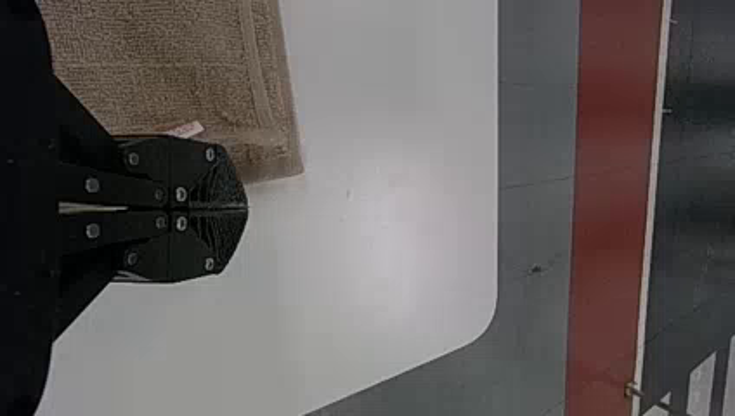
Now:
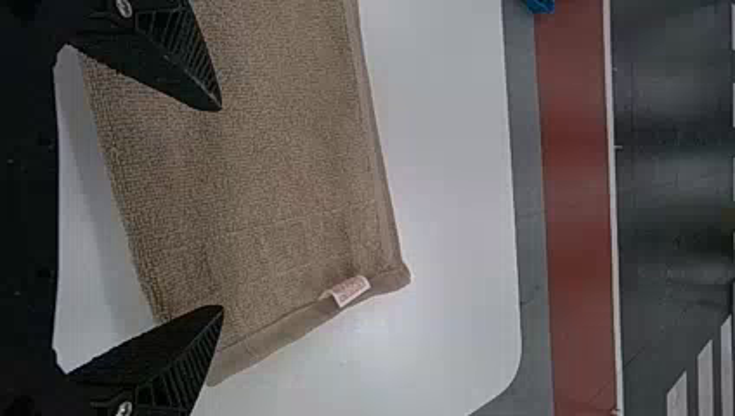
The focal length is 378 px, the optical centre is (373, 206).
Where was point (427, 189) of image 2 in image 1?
[389, 121]
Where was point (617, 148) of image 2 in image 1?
[666, 112]
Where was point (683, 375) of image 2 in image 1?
[712, 355]
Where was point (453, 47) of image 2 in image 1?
out of view
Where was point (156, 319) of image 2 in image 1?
hidden
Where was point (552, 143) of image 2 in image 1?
[589, 103]
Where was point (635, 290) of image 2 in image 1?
[668, 265]
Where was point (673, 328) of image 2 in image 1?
[707, 307]
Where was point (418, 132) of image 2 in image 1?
[381, 55]
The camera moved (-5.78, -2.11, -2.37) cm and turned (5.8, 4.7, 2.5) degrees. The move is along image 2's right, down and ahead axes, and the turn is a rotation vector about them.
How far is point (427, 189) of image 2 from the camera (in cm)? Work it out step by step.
Match in image 1: (389, 121)
Lens distortion: small
Corrected for the turn = (389, 121) rotated by (-5.8, -4.7, -2.5) degrees = (355, 160)
Shift in x = 355 − 427 = -72 px
Pixels from centre = 355 − 373 = -18 px
Depth = (focal length × move right − pixels from centre × move ahead) / shift = (378 × (-5.78) − (-18) × (-2.37)) / (-72) = (-2184.84 − 42.66) / (-72) = -2227.5 / (-72) = 30.9 cm
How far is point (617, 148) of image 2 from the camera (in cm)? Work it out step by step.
Match in image 1: (666, 112)
Lens distortion: small
Corrected for the turn = (666, 112) rotated by (-5.8, -4.7, -2.5) degrees = (611, 145)
Shift in x = 611 − 617 = -6 px, too small to triangulate
Depth ≈ 254.5 cm
